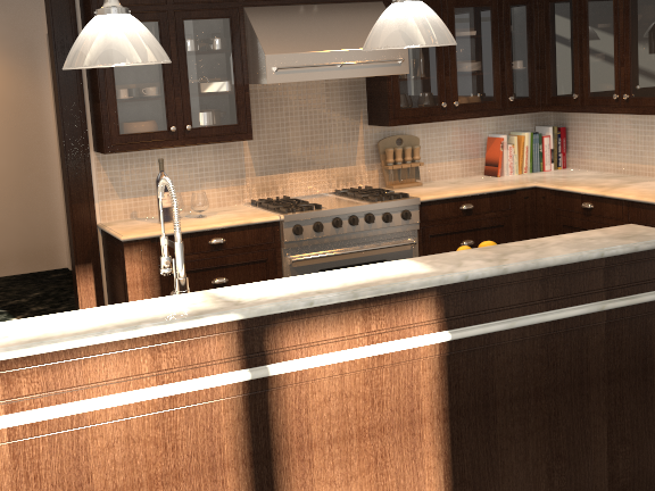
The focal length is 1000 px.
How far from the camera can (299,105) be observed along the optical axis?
21.2ft

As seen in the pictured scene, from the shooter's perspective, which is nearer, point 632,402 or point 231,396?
point 231,396

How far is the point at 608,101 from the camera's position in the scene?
6286 mm

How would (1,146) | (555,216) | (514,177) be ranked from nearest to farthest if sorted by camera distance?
(555,216) < (514,177) < (1,146)

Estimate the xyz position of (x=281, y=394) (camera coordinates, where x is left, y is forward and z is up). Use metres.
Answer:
(0.14, 3.02, -0.45)

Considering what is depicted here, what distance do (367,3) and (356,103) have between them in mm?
701

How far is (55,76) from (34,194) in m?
3.68

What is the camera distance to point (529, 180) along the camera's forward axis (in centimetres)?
670

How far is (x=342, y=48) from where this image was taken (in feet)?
19.3

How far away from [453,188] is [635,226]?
280 cm

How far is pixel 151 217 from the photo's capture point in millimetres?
6084

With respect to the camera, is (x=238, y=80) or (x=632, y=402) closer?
(x=632, y=402)

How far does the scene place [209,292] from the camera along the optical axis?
3.13 metres

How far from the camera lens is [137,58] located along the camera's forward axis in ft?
9.23

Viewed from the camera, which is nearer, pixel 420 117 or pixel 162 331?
pixel 162 331

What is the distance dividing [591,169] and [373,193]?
1.71m

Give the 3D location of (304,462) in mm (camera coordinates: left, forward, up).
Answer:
(71, 3078, -658)

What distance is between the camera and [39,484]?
9.00 ft

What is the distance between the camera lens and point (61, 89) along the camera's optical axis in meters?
5.81

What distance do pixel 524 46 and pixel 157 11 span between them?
100 inches

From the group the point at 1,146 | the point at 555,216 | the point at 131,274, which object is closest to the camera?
the point at 131,274

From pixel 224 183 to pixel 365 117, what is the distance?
107cm

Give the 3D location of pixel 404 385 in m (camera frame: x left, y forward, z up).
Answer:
(-0.24, 3.19, -0.44)
